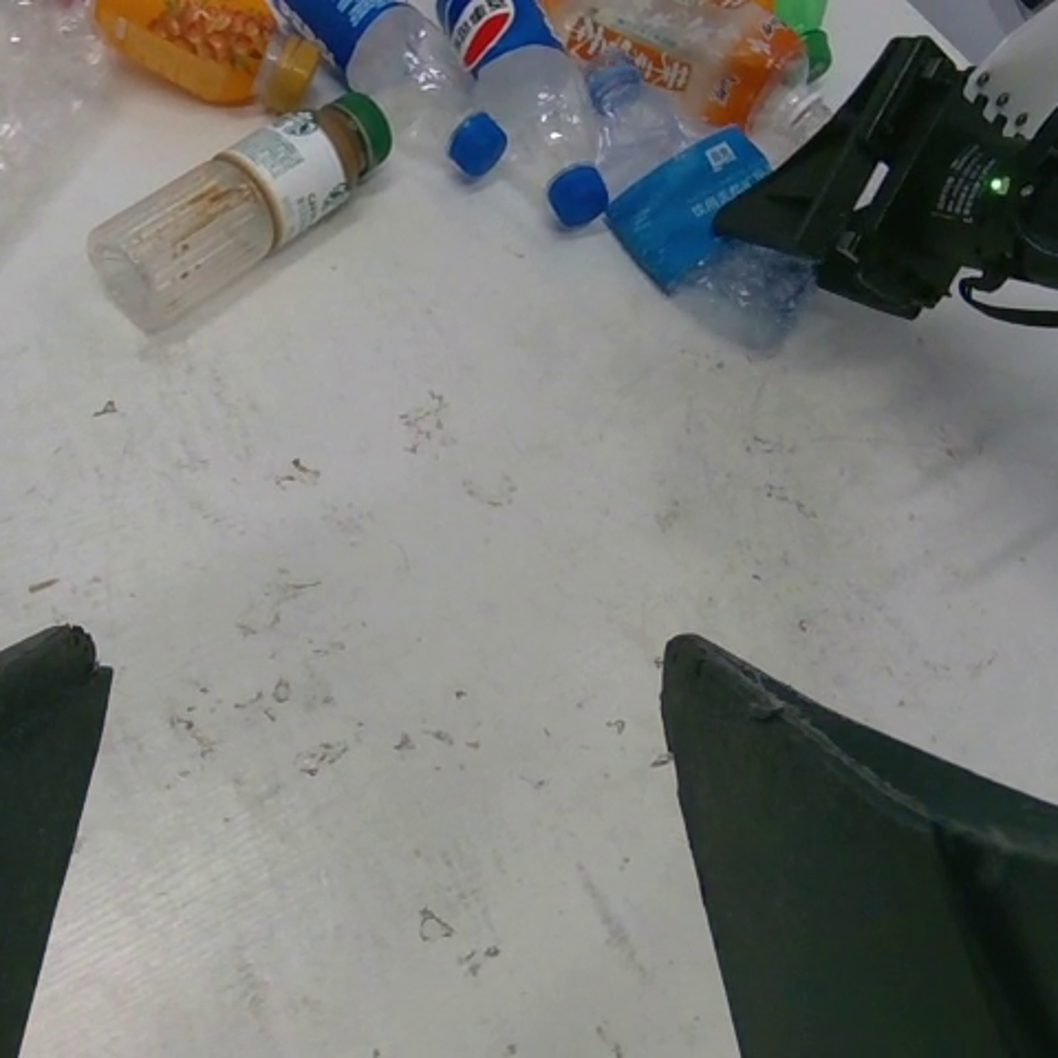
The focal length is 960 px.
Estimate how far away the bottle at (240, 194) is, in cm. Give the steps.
True size ≈ 5.2 cm
Endpoints: (216, 154), (274, 250)
Size in the image = √((274 − 216)² + (250 − 154)²) = 112 px
Distance = focal length × true size ÷ size in the image = 960 × 5.2 ÷ 112 = 44.6 cm
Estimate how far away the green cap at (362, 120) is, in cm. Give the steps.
True size ≈ 3.8 cm
Endpoints: (349, 92), (381, 162)
Size in the image = √((381 − 349)² + (162 − 92)²) = 77 px
Distance = focal length × true size ÷ size in the image = 960 × 3.8 ÷ 77 = 47.4 cm
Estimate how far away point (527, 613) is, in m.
0.434
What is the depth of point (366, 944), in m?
0.363
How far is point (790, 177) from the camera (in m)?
0.461
